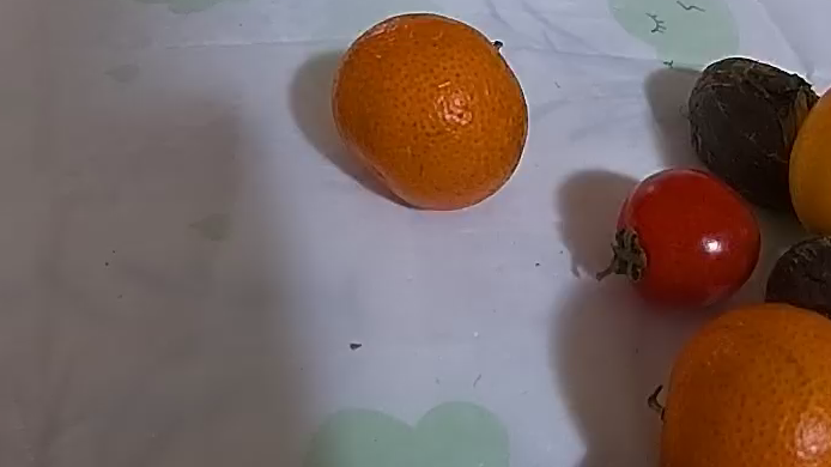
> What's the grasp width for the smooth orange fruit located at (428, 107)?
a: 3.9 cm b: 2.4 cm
a
